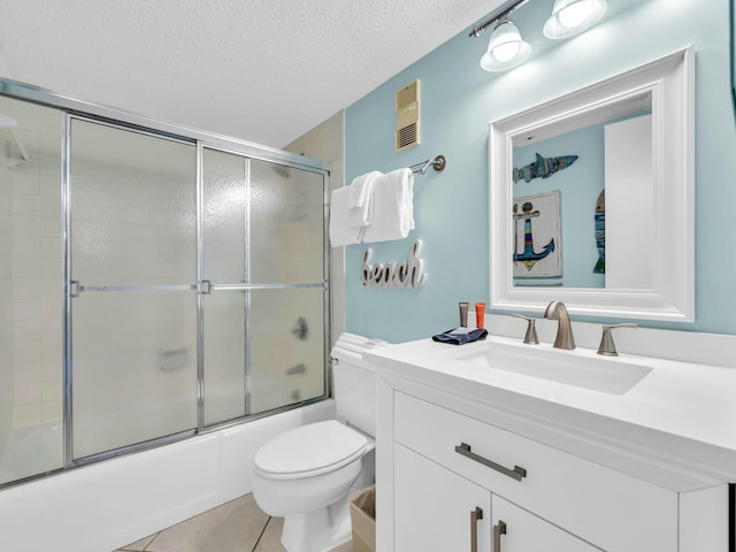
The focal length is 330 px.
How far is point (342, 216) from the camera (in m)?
1.804
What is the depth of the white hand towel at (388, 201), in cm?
153.3
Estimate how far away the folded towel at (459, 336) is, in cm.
117.8
